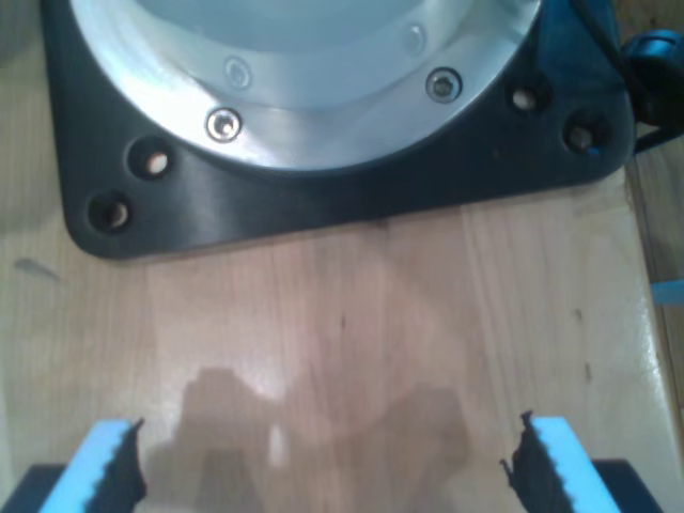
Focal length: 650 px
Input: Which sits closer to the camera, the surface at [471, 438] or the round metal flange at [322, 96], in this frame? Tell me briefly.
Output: The round metal flange at [322, 96].
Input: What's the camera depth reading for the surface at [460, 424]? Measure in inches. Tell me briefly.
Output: About 6.6 inches.
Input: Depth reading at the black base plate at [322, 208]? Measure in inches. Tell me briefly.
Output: The depth is 6.7 inches.
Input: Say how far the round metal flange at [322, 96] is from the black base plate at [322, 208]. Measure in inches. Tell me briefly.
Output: My estimate is 1.9 inches.
